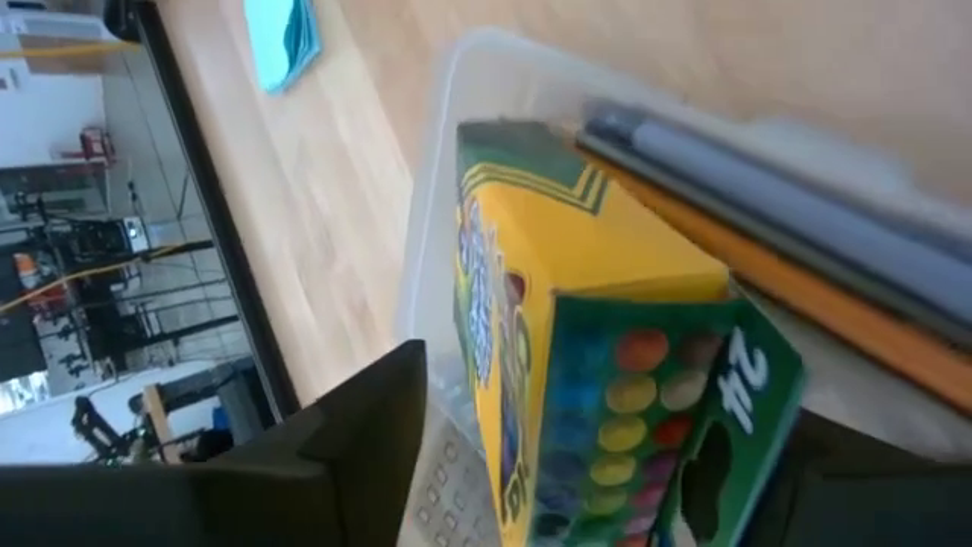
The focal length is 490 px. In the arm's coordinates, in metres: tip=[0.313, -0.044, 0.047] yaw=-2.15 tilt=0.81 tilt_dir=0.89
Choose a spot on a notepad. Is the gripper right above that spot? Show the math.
Notepad: pixel (284, 47)
Spot straight below the gripper: (534, 363)
Gap right in the picture ≈ -0.240 m
Gap up in the picture ≈ 0.100 m
Picture right, in the arm's axes = (cos(yaw), sin(yaw)) = (cos(-2.15), sin(-2.15)) = (-0.547, -0.837)
Picture up, in the arm's axes = (-sin(yaw), cos(yaw)) = (0.837, -0.547)
Move = gap right × picture right + gap up × picture up = -0.240 × (-0.547, -0.837) + 0.100 × (0.837, -0.547) = (0.215, 0.146) m
Target = tip + move = (0.313, -0.044) + (0.215, 0.146) = (0.528, 0.102) m
Length of the move = √(0.215² + 0.146²) = 0.260 m
Lined up (within 0.02 m)? 0.260 ≥ 0.02, so no
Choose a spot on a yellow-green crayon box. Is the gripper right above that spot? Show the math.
Yellow-green crayon box: pixel (596, 310)
Spot straight below the gripper: (534, 363)
Gap right in the picture ≈ 0.031 m
Gap up in the picture ≈ 0.026 m
Picture right, in the arm's axes = (cos(yaw), sin(yaw)) = (cos(-2.15), sin(-2.15)) = (-0.547, -0.837)
Picture up, in the arm's axes = (-sin(yaw), cos(yaw)) = (0.837, -0.547)
Move = gap right × picture right + gap up × picture up = 0.031 × (-0.547, -0.837) + 0.026 × (0.837, -0.547) = (0.005, -0.040) m
Target = tip + move = (0.313, -0.044) + (0.005, -0.040) = (0.318, -0.084) m
Length of the move = √(0.005² + (-0.040)²) = 0.040 m
Lined up (within 0.02 m)? 0.040 ≥ 0.02, so no
